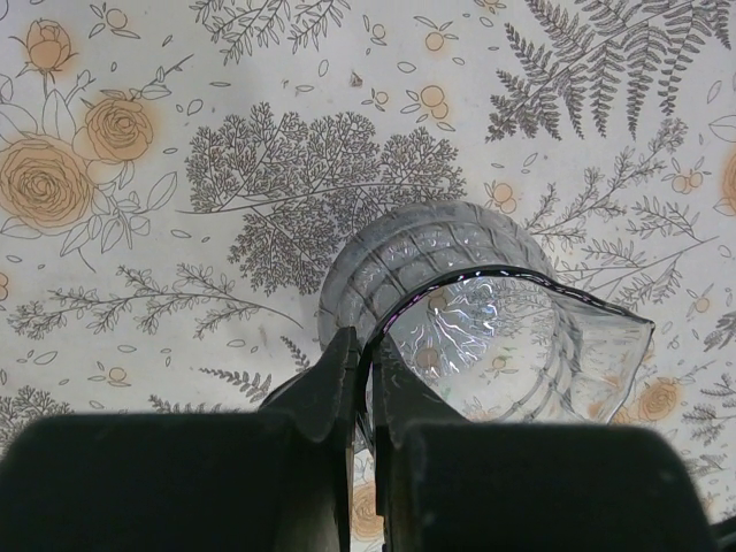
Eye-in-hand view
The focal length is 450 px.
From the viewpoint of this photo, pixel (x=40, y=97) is 0.186 m away.
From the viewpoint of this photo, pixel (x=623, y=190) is 0.242 m away.
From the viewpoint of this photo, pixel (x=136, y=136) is 0.195 m away.
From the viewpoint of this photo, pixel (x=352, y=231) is 0.222 m away.
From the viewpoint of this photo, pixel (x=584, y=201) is 0.239 m away.
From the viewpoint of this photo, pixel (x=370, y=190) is 0.218 m away.
